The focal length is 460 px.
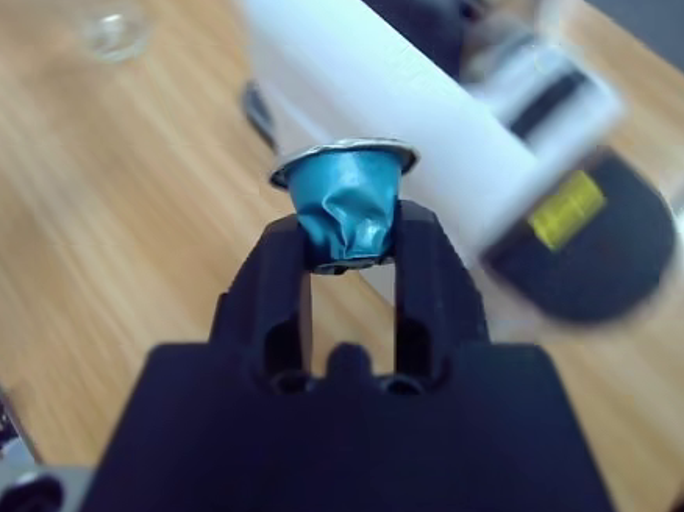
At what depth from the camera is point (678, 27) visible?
1542 mm

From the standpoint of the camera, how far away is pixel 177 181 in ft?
1.375

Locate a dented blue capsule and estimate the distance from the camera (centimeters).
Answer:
(349,197), 11.5 centimeters

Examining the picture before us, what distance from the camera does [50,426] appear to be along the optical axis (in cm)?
34.3

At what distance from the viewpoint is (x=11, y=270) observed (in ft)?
1.257

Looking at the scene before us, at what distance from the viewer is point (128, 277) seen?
0.386 meters

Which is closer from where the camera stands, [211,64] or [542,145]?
[542,145]

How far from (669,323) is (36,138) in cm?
58.8

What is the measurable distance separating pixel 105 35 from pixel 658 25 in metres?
1.794

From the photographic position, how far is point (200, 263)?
0.393 meters

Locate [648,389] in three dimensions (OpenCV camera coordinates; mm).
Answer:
(248, 108, 374)

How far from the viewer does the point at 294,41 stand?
244mm

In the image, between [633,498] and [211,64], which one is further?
[211,64]

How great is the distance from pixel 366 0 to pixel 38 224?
1.117 feet

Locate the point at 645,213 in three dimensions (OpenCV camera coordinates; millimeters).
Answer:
(157, -22, 237)

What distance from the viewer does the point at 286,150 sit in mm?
356

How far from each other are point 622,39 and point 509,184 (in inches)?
17.30

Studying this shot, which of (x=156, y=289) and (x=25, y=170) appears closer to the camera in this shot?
(x=156, y=289)
